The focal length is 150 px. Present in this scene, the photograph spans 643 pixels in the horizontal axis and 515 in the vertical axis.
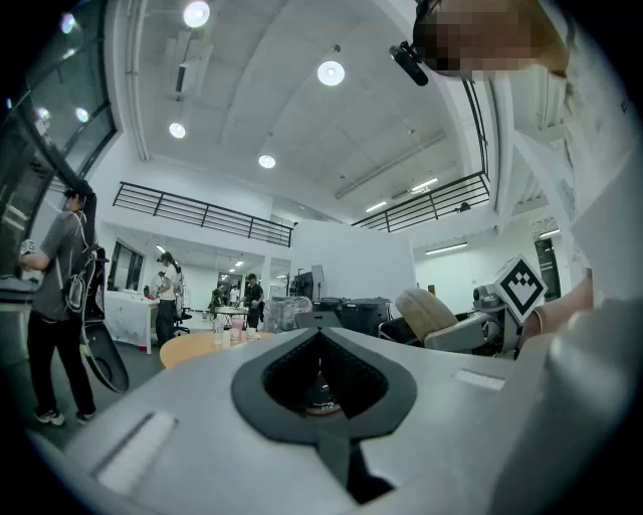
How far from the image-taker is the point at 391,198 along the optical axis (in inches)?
266.09

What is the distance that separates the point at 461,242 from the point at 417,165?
11.914 feet

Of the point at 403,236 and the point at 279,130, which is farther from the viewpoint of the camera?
the point at 279,130

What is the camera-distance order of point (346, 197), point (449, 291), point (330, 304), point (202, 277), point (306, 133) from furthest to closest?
point (346, 197) → point (202, 277) → point (306, 133) → point (449, 291) → point (330, 304)

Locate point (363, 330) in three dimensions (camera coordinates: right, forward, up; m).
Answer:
(0.511, 1.740, -0.932)

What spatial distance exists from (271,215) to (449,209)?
6.274m

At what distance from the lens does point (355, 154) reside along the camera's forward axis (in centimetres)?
489.0

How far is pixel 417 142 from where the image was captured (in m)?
3.989

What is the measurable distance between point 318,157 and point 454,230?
499.5 cm

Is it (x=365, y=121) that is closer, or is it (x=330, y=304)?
(x=330, y=304)

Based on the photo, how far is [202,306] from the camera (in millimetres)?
4972

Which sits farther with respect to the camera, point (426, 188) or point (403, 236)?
point (426, 188)

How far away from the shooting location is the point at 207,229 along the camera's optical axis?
3942 millimetres

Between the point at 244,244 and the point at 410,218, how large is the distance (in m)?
5.235

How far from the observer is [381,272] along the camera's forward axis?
8.499ft

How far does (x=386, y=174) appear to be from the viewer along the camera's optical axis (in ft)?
18.489

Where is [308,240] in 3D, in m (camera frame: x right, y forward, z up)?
(-0.387, 4.448, 0.433)

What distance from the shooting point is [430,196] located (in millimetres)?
3584

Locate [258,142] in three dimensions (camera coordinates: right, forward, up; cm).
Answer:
(-214.3, 422.2, 383.7)

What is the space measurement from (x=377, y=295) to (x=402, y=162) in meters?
5.367

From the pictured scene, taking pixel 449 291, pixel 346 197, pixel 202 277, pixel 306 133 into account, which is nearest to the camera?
pixel 449 291

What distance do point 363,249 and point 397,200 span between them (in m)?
5.283

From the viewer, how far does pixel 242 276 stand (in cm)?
627.2
